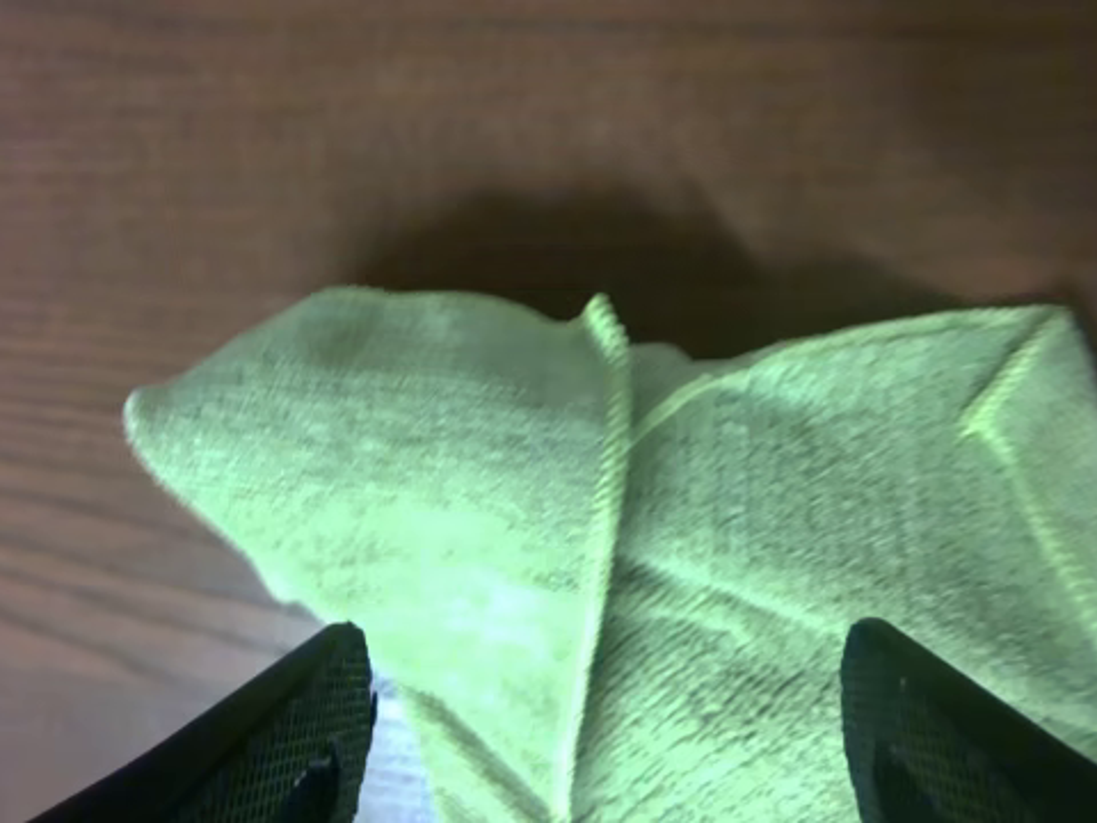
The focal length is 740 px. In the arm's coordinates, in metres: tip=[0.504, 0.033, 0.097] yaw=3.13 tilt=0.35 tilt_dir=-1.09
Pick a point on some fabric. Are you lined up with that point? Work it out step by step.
Fabric: at (606, 522)
Spot straight below the gripper: (652, 524)
Gap right in the image ≈ -0.006 m
Gap up in the image ≈ 0.007 m
Image right, in the arm's axes = (cos(yaw), sin(yaw)) = (cos(3.13), sin(3.13)) = (-1.000, 0.012)
Image up, in the arm's axes = (-sin(yaw), cos(yaw)) = (-0.012, -1.000)
Move = gap right × image right + gap up × image up = -0.006 × (-1.000, 0.012) + 0.007 × (-0.012, -1.000) = (0.006, -0.007) m
New position = tip + move = (0.504, 0.033) + (0.006, -0.007) = (0.510, 0.026) m
Distance to move = √(0.006² + (-0.007)²) = 0.009 m
Lined up (within 0.02 m)? 0.009 < 0.02, so yes
